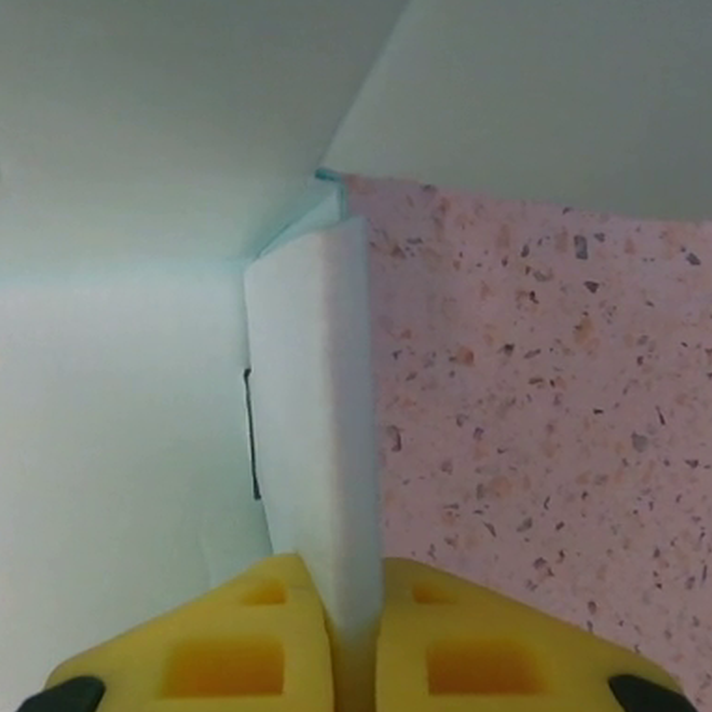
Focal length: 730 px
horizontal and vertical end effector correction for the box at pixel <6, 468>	Left by 48 mm / up by 11 mm.
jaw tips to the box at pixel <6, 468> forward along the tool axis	12 mm.
